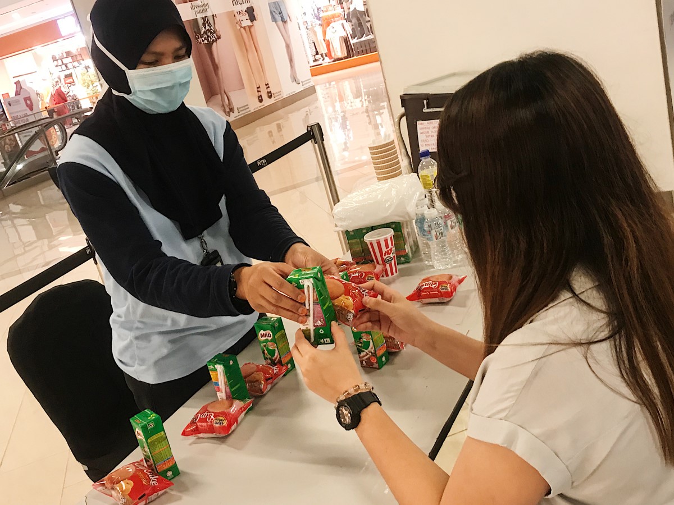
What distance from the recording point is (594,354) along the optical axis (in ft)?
2.73

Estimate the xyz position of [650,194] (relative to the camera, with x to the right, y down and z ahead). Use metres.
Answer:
(0.51, -0.09, 0.94)

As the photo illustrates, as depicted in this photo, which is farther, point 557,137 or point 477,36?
point 477,36

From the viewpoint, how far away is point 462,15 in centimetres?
349

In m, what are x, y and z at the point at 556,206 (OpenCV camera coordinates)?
(0.34, -0.07, 0.89)

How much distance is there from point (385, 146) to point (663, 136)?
1.53m

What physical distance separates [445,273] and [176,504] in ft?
3.57

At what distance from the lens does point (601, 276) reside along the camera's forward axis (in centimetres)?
89

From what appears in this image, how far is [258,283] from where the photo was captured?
1.38m

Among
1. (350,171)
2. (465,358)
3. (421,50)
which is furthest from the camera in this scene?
(350,171)

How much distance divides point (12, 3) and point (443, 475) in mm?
13219

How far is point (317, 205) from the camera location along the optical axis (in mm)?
6020

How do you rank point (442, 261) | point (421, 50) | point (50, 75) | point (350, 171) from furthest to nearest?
point (50, 75), point (350, 171), point (421, 50), point (442, 261)

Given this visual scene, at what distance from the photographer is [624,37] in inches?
119

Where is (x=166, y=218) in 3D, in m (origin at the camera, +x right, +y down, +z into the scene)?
(-0.48, -0.10, 1.62)

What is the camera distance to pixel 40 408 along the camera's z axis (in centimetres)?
378

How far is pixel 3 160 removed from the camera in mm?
10773

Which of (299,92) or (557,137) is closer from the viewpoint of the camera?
(557,137)

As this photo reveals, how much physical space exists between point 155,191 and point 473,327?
37.9 inches

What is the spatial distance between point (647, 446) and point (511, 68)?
2.01 ft

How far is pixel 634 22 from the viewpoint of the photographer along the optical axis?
297 centimetres

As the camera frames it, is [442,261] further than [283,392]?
Yes

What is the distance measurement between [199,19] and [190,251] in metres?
8.16
